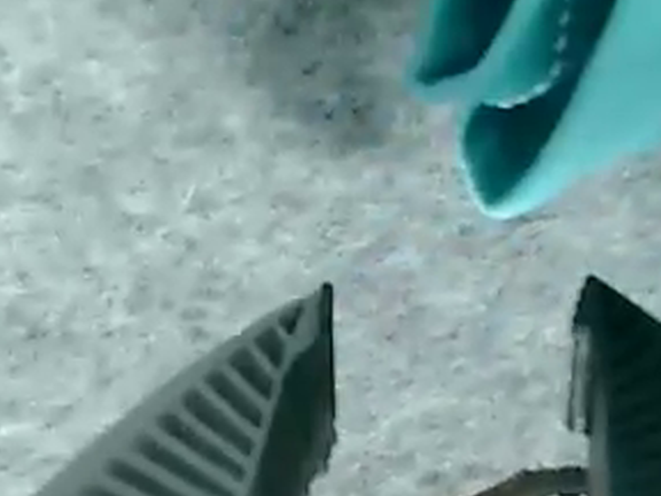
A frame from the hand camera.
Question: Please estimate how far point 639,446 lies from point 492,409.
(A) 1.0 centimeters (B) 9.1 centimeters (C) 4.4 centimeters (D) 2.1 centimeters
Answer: B

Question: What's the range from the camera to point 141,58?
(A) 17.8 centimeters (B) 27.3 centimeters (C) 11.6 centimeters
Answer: C

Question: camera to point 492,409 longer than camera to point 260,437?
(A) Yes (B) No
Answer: A

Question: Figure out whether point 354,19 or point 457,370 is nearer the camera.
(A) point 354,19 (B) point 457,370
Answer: A

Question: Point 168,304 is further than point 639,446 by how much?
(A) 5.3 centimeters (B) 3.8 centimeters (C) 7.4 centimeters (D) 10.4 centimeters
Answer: A

